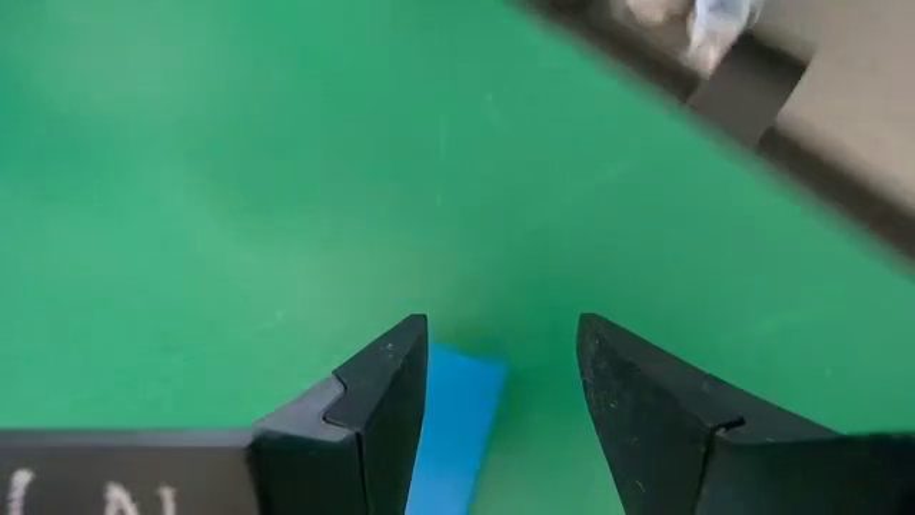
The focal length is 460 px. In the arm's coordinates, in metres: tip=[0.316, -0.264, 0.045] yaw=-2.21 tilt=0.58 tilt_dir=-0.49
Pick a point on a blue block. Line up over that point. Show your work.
Blue block: pixel (458, 428)
Spot straight below the gripper: (505, 348)
Offset right in the image ≈ -0.015 m
Offset up in the image ≈ -0.024 m
Image right, in the arm's axes = (cos(yaw), sin(yaw)) = (cos(-2.21), sin(-2.21)) = (-0.597, -0.803)
Image up, in the arm's axes = (-sin(yaw), cos(yaw)) = (0.803, -0.597)
Move = offset right * image right + offset up * image up = -0.015 * (-0.597, -0.803) + (-0.024) * (0.803, -0.597) = (-0.010, 0.026) m
New position = tip + move = (0.316, -0.264) + (-0.010, 0.026) = (0.306, -0.238) m
Length of the move = sqrt((-0.010)^2 + 0.026^2) = 0.028 m
Lined up before moving (within 0.02 m)? 0.028 >= 0.02, so no
